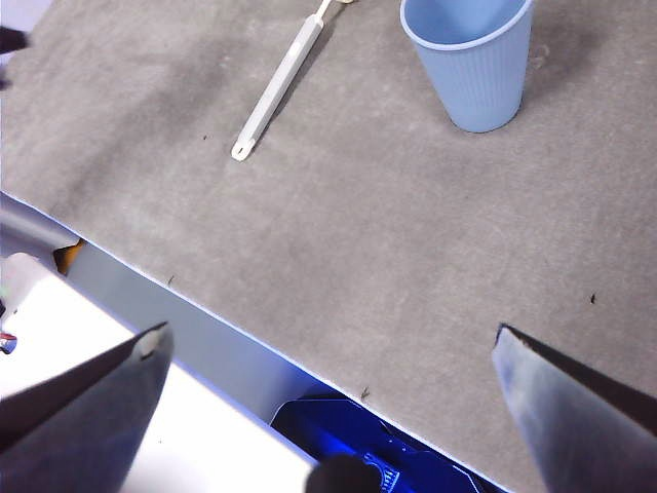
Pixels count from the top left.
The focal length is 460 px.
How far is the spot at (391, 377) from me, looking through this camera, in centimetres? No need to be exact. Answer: 33
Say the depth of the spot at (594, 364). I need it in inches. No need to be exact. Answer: 11
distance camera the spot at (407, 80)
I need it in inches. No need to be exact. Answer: 16
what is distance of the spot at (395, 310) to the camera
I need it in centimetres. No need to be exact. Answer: 34
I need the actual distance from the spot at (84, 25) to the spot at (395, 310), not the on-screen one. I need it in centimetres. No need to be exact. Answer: 66
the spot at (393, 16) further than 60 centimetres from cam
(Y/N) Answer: N.
